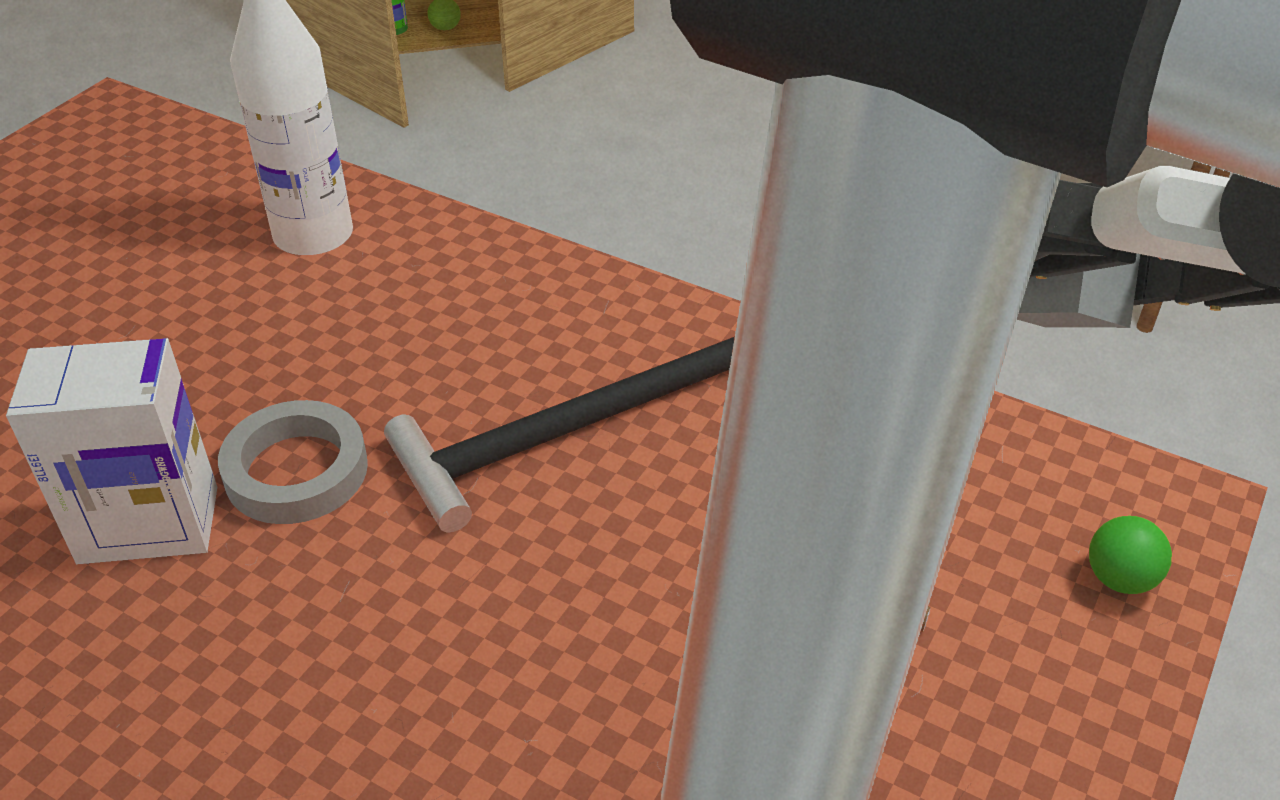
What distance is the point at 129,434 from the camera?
0.87 m

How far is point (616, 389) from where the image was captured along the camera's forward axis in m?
1.05

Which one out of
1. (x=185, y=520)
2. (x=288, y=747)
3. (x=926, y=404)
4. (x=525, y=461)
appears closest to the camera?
(x=926, y=404)

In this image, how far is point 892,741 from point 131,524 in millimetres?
551

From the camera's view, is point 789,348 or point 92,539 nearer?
point 789,348

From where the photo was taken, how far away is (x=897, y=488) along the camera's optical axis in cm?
33.9

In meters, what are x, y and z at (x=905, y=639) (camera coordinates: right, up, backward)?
(0.078, -0.071, -0.384)

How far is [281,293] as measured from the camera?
1178 mm

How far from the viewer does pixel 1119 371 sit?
2.19 meters

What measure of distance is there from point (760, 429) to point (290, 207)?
926mm

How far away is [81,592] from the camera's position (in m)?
0.93

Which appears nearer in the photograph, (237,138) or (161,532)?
(161,532)

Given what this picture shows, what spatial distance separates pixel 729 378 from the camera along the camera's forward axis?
367 mm

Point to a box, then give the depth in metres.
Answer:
(115, 449), 0.877 metres

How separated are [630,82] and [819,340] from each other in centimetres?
264.7

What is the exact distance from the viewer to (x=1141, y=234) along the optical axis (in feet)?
1.51

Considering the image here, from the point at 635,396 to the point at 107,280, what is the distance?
1.689 feet

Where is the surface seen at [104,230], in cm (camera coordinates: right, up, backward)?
(-51.4, 16.3, -124.7)
